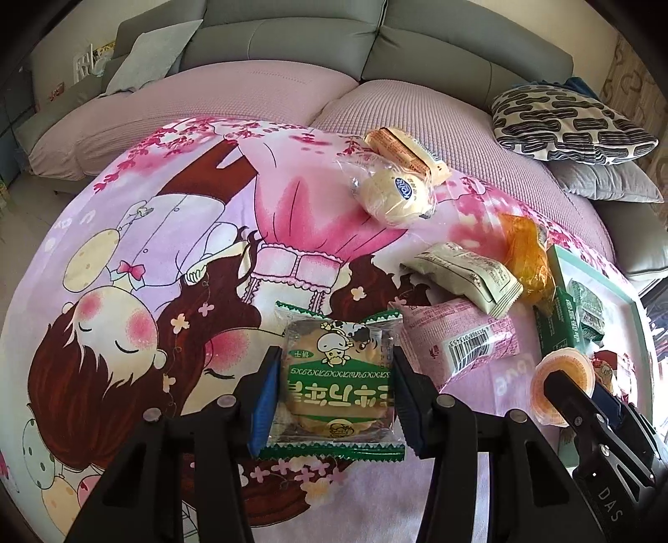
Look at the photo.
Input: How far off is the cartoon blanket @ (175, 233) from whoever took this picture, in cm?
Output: 16.5 centimeters
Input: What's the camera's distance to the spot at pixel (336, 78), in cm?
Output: 55.9 centimeters
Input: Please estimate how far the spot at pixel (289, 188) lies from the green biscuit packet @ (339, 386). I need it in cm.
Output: 17.5 centimeters
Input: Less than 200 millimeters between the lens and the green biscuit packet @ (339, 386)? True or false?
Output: true
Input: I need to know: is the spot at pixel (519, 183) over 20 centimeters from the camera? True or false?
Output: true
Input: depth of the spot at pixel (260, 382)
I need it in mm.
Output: 87 millimeters
